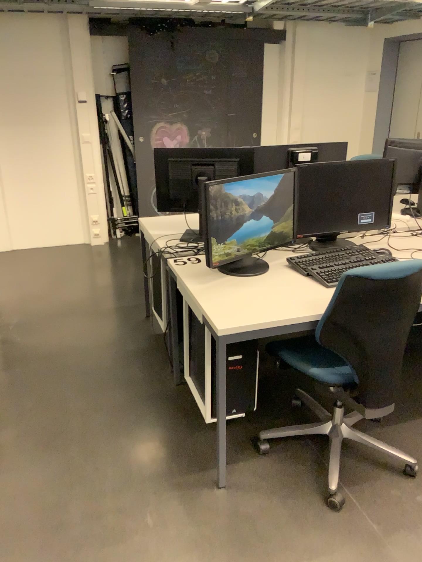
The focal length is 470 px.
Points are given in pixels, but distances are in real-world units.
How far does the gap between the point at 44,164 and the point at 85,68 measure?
1012 mm

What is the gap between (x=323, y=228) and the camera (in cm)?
239

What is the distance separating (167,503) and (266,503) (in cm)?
39

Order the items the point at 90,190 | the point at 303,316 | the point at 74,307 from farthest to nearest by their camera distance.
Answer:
the point at 90,190, the point at 74,307, the point at 303,316

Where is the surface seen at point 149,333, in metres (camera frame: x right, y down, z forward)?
(-0.40, 0.39, 3.10)

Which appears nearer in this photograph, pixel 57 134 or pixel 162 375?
pixel 162 375

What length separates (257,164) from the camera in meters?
2.60

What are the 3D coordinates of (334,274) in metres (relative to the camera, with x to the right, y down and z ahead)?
(0.56, 0.00, 2.12)

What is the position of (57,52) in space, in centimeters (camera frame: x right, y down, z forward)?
(-142, -207, 436)

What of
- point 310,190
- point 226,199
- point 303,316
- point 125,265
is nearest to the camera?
point 303,316

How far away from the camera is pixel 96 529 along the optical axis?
172cm

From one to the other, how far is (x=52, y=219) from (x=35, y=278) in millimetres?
1003

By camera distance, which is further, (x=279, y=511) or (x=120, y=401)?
(x=120, y=401)

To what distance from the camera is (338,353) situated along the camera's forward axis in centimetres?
177

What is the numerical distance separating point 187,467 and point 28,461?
2.26 ft

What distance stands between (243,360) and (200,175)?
1.07m

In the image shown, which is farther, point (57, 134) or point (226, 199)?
point (57, 134)

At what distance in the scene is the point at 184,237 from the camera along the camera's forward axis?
262cm

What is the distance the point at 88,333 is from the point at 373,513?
2.03m

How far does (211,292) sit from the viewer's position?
1.94 meters

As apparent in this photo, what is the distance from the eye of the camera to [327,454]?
2043 mm

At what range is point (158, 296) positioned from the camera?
2934mm

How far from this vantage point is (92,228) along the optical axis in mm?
4953
